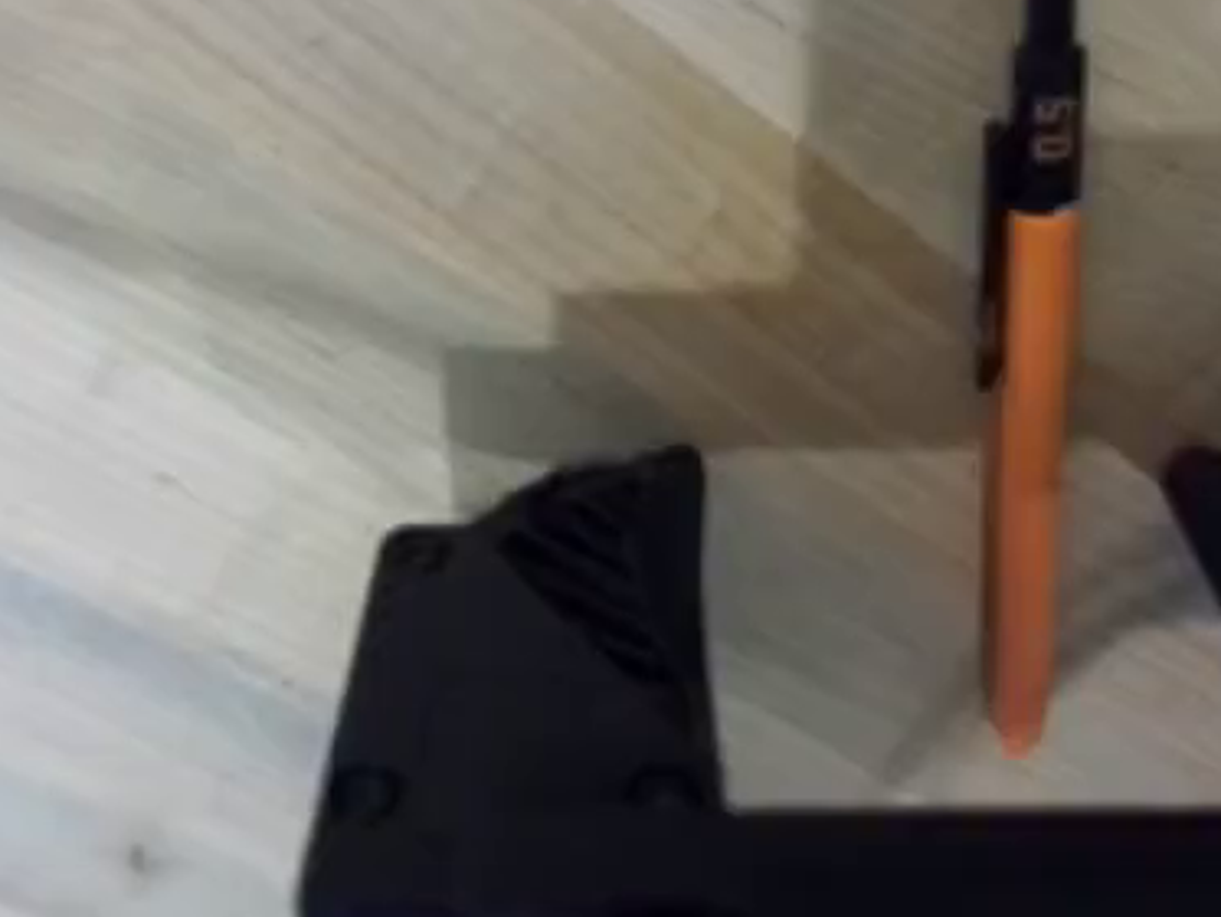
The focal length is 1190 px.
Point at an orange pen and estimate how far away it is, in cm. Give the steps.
Position in the image: (1036, 145)
Opposite edges: (980, 362), (1071, 366)
Apparent size = sqrt((1071 - 980)**2 + (366 - 362)**2) = 91 px
Actual size ~ 1.4 cm
Depth = focal length * actual size / apparent size = 1190 * 1.4 / 91 = 18.3 cm
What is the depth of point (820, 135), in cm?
17.8
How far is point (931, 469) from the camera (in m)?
0.206
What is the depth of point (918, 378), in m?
0.198
